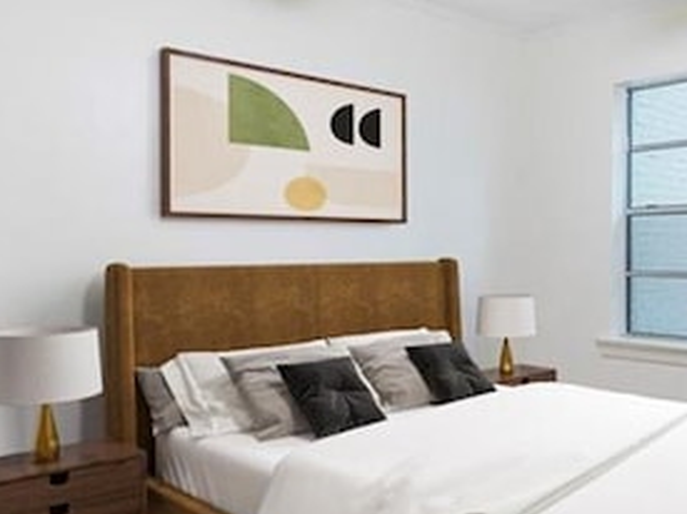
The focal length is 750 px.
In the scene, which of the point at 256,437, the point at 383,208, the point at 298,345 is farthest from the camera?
the point at 383,208

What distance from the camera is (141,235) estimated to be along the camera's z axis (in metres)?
3.34

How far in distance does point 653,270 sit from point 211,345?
8.49 feet

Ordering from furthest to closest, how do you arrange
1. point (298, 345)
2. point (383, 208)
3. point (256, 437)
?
point (383, 208) > point (298, 345) > point (256, 437)

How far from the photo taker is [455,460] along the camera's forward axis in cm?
214

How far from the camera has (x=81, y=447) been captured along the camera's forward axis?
2966 millimetres

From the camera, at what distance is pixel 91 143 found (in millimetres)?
3216

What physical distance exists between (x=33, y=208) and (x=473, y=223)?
2.53 metres

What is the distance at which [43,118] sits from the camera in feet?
10.2

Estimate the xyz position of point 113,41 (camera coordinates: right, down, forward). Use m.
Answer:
(-0.92, -0.89, 3.26)

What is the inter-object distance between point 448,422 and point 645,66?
2.61m

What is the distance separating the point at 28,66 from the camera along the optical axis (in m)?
3.07

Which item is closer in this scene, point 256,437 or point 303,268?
point 256,437

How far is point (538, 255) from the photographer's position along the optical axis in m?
4.67

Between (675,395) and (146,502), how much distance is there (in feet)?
9.08

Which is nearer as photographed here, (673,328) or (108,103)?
(108,103)

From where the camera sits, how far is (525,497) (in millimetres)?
1810

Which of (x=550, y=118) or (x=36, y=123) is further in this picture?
(x=550, y=118)

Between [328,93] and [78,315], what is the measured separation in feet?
5.26

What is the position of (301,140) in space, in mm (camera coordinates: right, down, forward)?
(-188, -572, 3775)

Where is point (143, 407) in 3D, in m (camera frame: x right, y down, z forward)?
(-0.77, 0.60, 3.09)

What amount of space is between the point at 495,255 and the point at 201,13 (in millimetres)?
2345

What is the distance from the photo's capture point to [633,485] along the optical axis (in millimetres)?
1916
